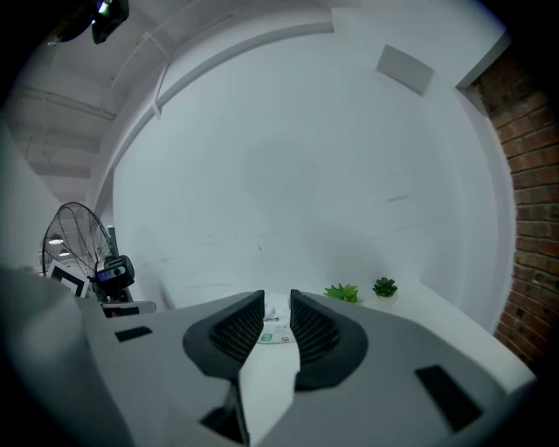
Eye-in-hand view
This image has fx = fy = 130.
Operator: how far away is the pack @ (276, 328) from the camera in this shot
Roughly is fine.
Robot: The depth is 12 inches.
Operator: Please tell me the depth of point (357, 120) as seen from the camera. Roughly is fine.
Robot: That's 13 inches.
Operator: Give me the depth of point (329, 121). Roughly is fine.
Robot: It's roughly 14 inches from the lens.
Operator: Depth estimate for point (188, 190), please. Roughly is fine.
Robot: Approximately 19 inches.
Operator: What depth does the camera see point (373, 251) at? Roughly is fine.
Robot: Roughly 14 inches from the viewpoint.
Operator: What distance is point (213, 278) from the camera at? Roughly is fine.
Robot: That's 19 inches.
